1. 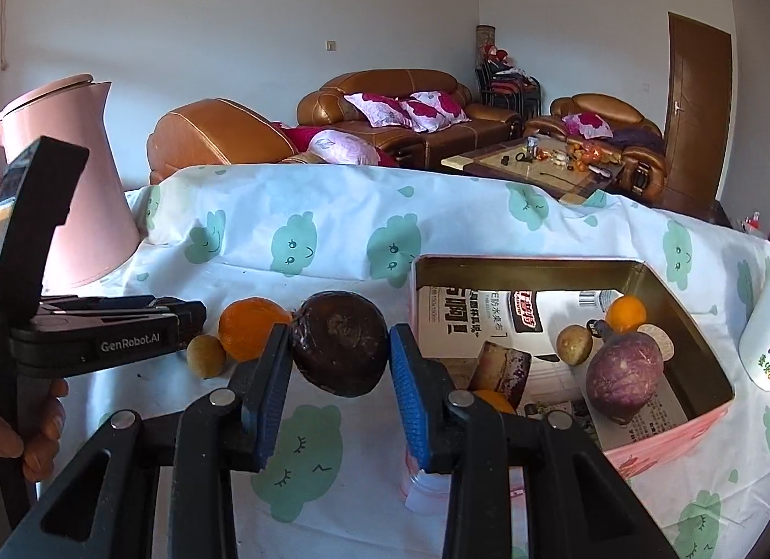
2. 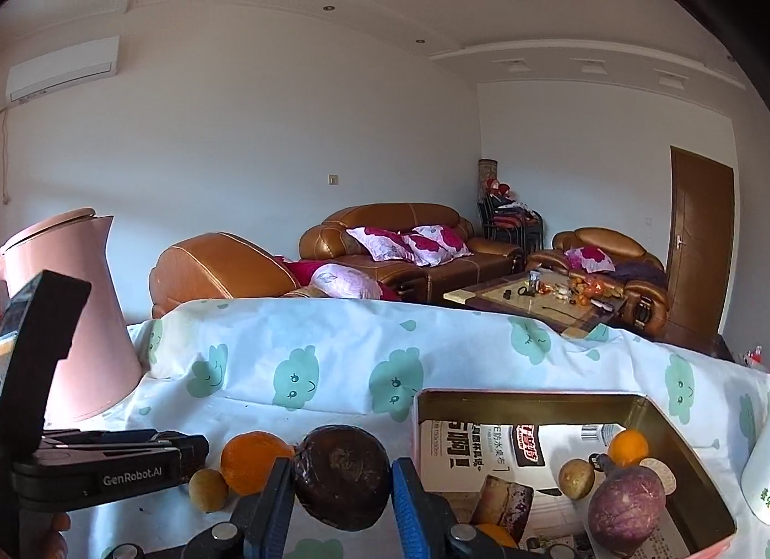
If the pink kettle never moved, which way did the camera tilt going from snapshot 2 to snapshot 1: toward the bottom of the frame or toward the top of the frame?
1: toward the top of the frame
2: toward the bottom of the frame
2
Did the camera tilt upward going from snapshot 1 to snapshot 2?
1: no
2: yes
2
